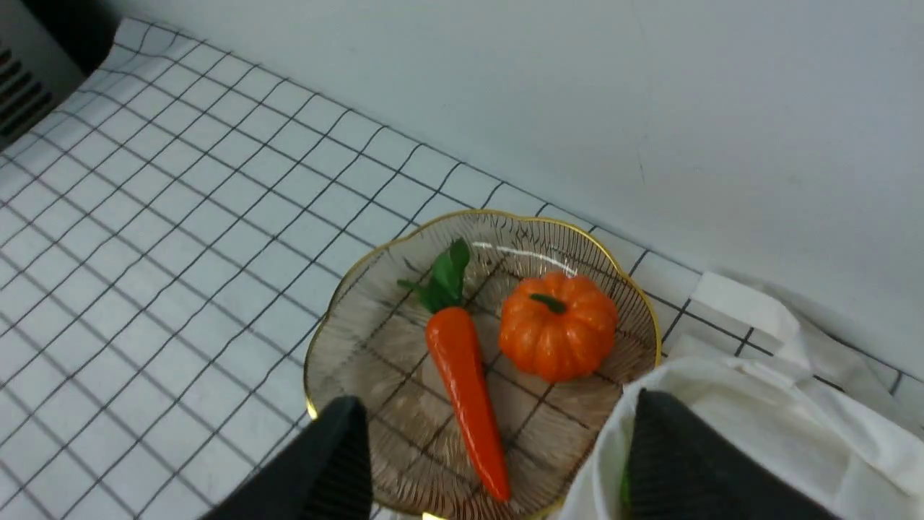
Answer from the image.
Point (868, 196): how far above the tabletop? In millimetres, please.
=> 149
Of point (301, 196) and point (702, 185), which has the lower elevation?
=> point (301, 196)
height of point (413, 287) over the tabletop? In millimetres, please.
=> 18
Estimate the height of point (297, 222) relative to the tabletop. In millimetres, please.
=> 0
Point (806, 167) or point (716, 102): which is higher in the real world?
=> point (716, 102)
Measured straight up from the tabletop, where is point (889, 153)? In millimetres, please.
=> 184
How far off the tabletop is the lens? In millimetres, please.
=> 456
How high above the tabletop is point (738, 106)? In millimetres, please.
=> 180
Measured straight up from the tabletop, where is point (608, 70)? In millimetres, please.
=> 173
